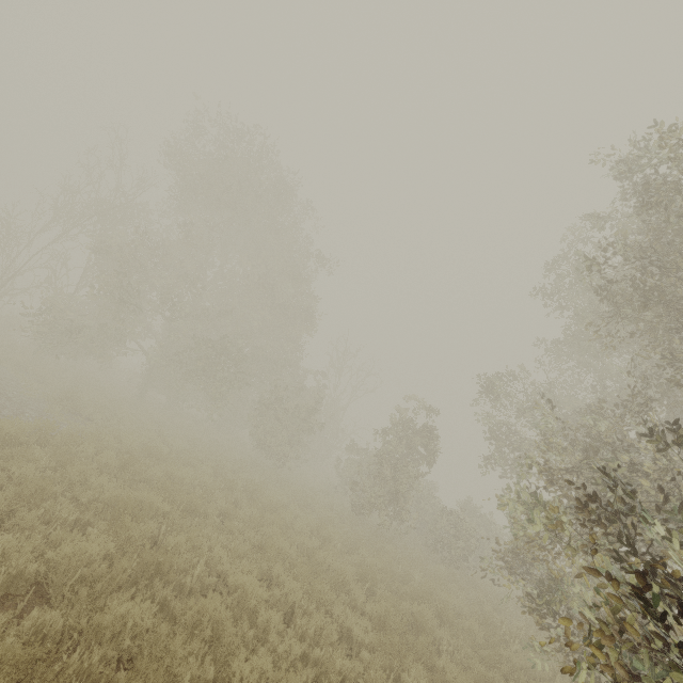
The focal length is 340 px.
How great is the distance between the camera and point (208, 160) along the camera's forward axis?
21.6 meters

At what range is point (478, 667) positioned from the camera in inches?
270

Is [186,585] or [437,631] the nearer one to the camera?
[186,585]

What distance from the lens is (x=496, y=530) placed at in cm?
1992

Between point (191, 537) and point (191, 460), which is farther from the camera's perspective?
point (191, 460)

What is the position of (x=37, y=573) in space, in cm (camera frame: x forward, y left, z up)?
(451, 401, -306)

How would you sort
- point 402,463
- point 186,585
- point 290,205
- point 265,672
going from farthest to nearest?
point 290,205 > point 402,463 > point 186,585 > point 265,672

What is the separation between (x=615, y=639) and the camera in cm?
276

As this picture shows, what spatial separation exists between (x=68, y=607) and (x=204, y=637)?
65.9 inches

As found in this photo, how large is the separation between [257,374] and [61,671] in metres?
19.8

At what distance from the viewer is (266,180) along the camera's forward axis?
19.3 m

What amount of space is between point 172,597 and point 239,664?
155cm

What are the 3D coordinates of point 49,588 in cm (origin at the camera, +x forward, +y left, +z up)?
(429, 367, -310)

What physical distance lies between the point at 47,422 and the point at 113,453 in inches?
70.9

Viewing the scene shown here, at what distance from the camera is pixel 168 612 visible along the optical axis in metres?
4.80

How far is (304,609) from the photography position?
6.12 m

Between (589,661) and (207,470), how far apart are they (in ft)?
36.5

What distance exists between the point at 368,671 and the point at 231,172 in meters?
22.2

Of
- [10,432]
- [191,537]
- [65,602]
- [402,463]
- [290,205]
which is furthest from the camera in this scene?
[290,205]

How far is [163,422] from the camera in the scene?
17641 mm

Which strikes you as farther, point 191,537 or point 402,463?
point 402,463

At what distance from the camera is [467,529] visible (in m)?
15.8

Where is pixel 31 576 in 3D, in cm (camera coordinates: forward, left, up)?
(412, 374, -284)
